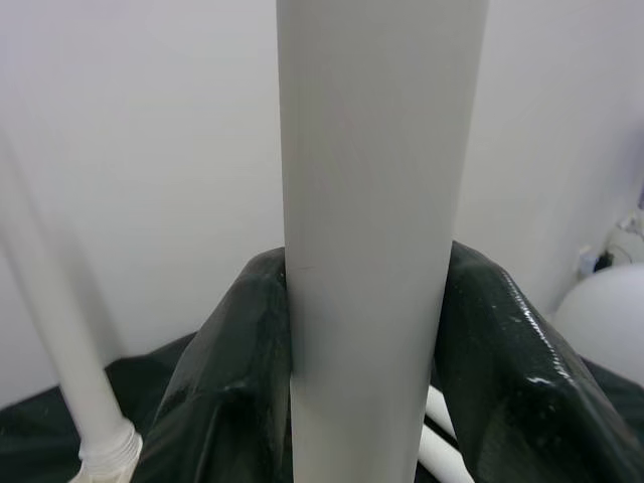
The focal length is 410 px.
> How far back from the lens is the surface at (341, 340)? Use cm.
7.7
> What is the depth value of the surface at (433, 155)? Use cm.
6.6
> Less than 10cm between the lens and the surface at (287, 354)? Yes or no?
yes
> What is the Euclidean distance between the surface at (287, 354) and the surface at (320, 316)? Use cm.
0.9
> Guess how far the surface at (83, 252) is from the lens. Use cm.
47.8
> Tell me the distance between the surface at (433, 155) and the surface at (83, 252). Use cm.
51.0
> How far is it from the surface at (435, 244) over to the surface at (410, 200)? Use cm.
1.0
